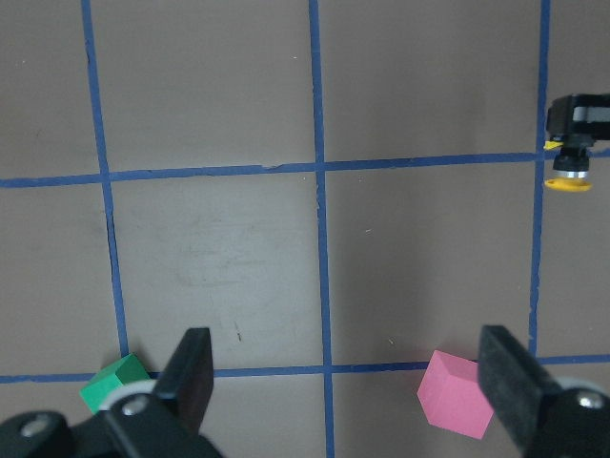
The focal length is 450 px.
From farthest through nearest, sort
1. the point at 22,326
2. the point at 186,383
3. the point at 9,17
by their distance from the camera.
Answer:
the point at 22,326 > the point at 9,17 > the point at 186,383

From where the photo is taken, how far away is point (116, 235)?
0.50 metres

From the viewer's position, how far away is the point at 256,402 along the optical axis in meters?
0.53

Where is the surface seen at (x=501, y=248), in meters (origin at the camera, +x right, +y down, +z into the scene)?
(0.210, 0.023, 0.495)

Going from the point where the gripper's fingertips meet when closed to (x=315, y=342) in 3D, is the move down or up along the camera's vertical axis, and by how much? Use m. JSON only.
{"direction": "down", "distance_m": 0.094}

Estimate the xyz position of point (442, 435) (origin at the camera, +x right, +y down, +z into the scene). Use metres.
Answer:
(0.156, 0.250, 0.534)

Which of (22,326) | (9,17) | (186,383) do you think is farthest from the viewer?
(22,326)

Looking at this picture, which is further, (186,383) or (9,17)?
(9,17)

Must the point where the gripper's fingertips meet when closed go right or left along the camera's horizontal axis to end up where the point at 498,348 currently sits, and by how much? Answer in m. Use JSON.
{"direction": "right", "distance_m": 0.042}

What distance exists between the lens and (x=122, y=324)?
20.30 inches

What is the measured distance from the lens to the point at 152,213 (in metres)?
0.49

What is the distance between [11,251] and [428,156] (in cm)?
47.6

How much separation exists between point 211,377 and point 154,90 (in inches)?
15.85

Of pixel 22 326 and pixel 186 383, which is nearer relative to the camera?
pixel 186 383

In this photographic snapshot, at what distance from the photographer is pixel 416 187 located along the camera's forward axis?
19.09 inches

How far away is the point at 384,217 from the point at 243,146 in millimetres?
171

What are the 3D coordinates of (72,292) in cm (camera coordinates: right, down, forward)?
(-27.4, 7.4, 50.9)

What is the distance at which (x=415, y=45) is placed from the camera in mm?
460

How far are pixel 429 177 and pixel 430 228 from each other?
5.6 cm

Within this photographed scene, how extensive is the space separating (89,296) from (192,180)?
0.18 meters

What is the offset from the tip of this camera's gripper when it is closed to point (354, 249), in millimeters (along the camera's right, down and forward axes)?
(35, -14, 338)

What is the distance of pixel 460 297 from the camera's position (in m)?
0.51

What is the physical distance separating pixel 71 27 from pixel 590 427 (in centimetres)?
54.1

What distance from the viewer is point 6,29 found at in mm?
462

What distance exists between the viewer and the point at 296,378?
52.4cm

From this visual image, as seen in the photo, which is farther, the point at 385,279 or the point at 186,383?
the point at 385,279

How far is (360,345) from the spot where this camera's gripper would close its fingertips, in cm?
37.3
